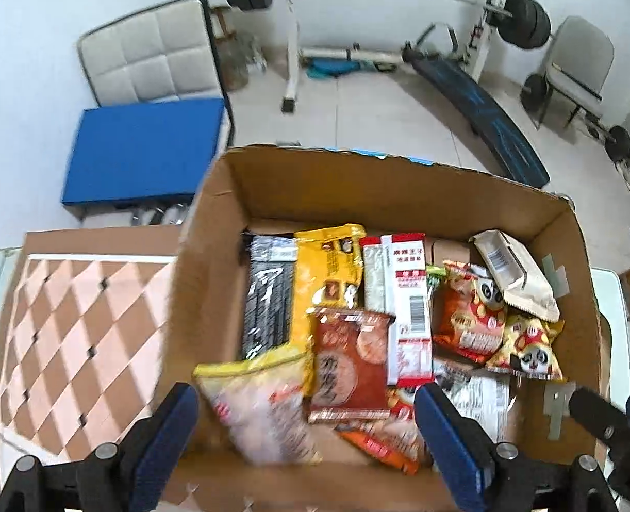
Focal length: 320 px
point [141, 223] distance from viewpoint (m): 0.697
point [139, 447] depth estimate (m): 0.063
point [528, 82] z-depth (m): 1.524
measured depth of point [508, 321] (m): 0.262
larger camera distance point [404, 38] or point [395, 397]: point [404, 38]
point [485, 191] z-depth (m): 0.253
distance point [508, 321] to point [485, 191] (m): 0.126
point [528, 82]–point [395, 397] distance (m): 2.292
